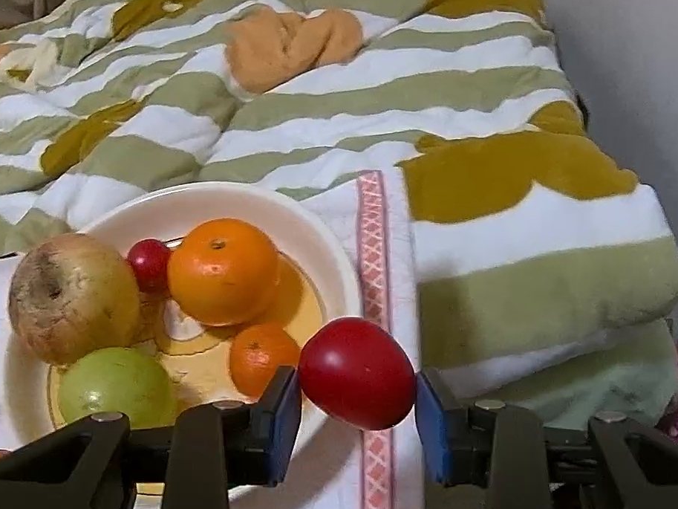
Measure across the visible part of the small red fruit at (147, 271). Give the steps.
Real size ≈ 3.1 cm
Edges: (146, 293), (150, 238)
Apparent size = √((150 − 146)² + (293 − 238)²) = 55 px
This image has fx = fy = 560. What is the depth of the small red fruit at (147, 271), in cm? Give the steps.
Distance = focal length × real size ÷ apparent size = 560 × 3.1 ÷ 55 = 31.6 cm
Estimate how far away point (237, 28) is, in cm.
82.1
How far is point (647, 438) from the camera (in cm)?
8.1
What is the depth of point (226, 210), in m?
0.323
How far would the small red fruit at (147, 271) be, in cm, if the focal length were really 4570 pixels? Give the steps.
Distance = focal length × real size ÷ apparent size = 4570 × 3.1 ÷ 55 = 257.6 cm
